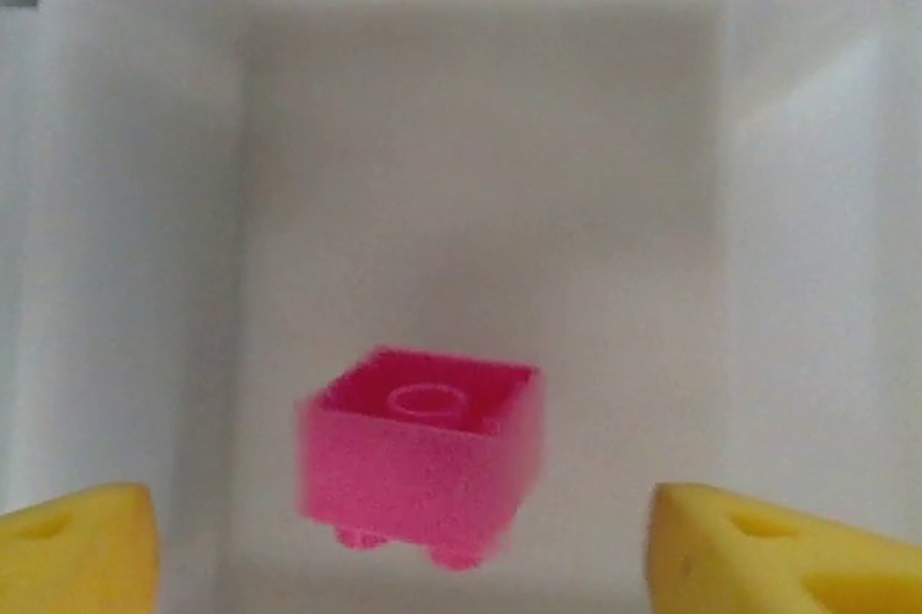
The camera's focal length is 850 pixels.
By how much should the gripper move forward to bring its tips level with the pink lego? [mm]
Roughly 41mm
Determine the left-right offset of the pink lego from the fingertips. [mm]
Right by 4mm
